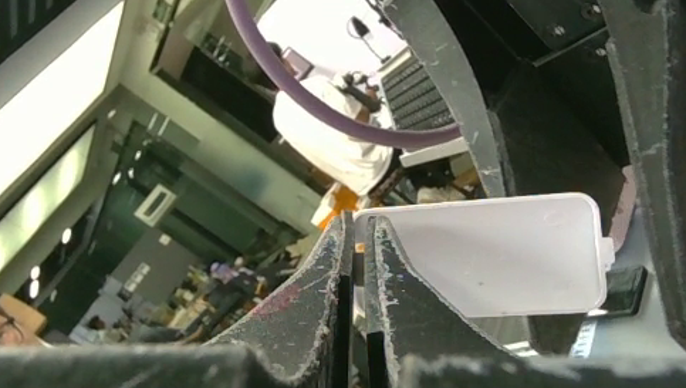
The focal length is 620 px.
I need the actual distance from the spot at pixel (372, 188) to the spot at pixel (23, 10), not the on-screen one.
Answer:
8.8 ft.
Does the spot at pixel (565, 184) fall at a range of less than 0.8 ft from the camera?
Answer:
Yes.
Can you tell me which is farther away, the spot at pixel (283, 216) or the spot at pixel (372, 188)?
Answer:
The spot at pixel (283, 216).
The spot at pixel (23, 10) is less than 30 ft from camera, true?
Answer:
Yes.
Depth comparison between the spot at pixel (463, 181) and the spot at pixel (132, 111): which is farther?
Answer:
The spot at pixel (132, 111).
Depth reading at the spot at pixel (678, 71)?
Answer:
0.4 ft.
